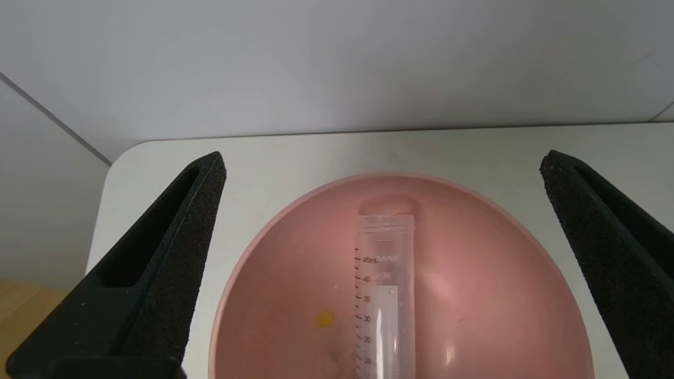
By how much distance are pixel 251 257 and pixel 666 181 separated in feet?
0.92

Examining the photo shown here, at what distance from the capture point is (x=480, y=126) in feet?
0.92

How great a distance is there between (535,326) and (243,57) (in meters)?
0.19

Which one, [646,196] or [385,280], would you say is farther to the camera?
[646,196]

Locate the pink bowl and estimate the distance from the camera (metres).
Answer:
(489,303), 0.203 metres

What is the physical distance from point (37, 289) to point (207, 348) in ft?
3.39

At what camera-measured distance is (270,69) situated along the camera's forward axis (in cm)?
21.2

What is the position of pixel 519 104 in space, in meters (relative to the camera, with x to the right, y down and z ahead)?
(0.120, -0.056, 0.255)

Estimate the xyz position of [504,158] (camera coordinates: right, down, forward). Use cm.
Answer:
(11.6, -2.1, 27.1)

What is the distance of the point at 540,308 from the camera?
0.17 meters

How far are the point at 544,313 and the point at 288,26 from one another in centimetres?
17.3

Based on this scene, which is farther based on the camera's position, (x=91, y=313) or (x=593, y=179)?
(x=593, y=179)

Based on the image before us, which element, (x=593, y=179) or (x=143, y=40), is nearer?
(x=593, y=179)

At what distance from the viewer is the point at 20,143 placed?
0.27m

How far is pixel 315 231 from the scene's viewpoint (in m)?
0.20

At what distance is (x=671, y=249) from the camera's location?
0.08 metres

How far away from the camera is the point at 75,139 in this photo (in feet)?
0.88

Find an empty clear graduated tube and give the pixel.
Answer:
(385, 303)

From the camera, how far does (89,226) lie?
44.8cm
